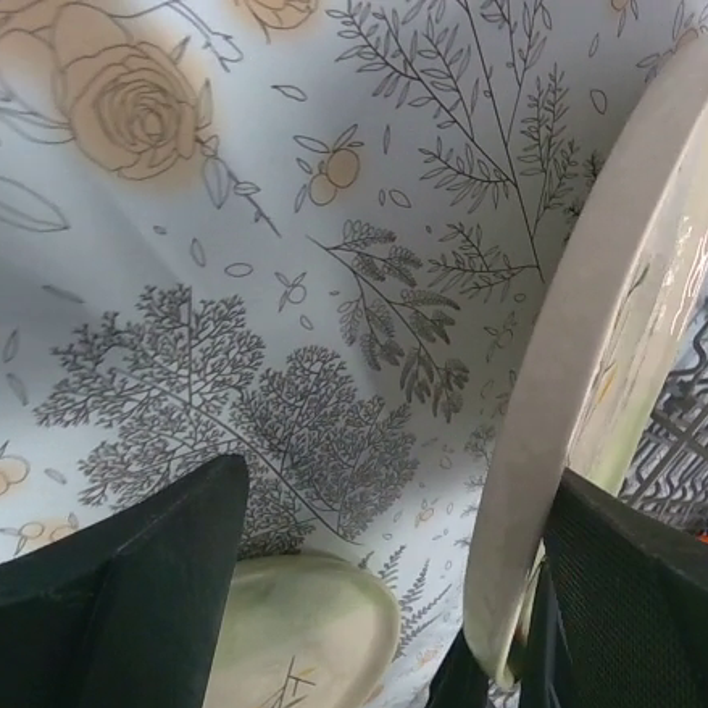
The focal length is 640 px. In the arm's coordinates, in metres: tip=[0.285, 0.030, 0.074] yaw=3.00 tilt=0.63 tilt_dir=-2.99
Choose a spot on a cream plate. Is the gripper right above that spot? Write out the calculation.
Cream plate: at (305, 649)
Spot straight below the gripper: (275, 349)
Offset right in the picture ≈ -0.009 m, after correcting for the viewing angle (in raw pixels, the point is right of the landing spot)
Offset up in the picture ≈ -0.163 m
Picture right, in the arm's axes = (cos(yaw), sin(yaw)) = (cos(3.00), sin(3.00)) = (-0.990, 0.141)
Picture up, in the arm's axes = (-sin(yaw), cos(yaw)) = (-0.141, -0.990)
Move = offset right × picture right + offset up × picture up = -0.009 × (-0.990, 0.141) + (-0.163) × (-0.141, -0.990) = (0.032, 0.160) m
Target = tip + move = (0.285, 0.030) + (0.032, 0.160) = (0.317, 0.190) m
Distance to move = √(0.032² + 0.160²) = 0.163 m
Lined up (within 0.02 m)? 0.163 ≥ 0.02, so no
